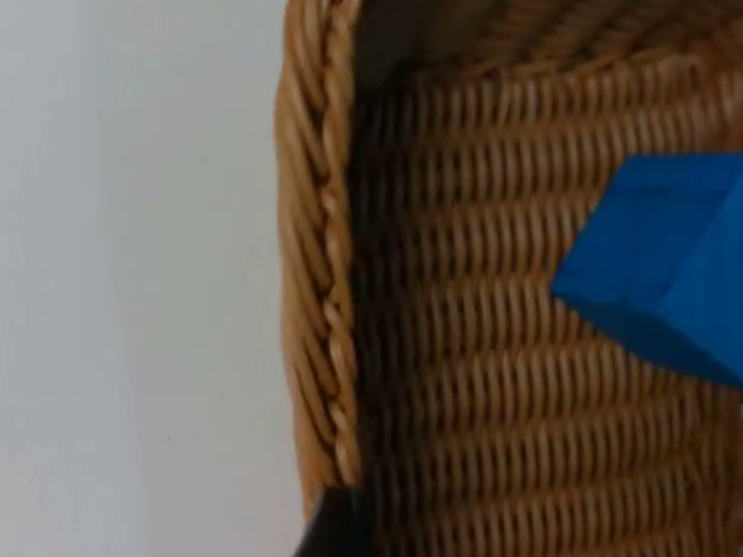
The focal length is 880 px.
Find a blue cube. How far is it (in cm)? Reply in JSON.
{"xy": [672, 267], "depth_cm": 24.0}
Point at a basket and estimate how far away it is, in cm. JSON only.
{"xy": [471, 83], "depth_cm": 26.4}
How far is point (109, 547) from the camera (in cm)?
25.9
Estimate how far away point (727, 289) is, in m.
0.245
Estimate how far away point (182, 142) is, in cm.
25.0
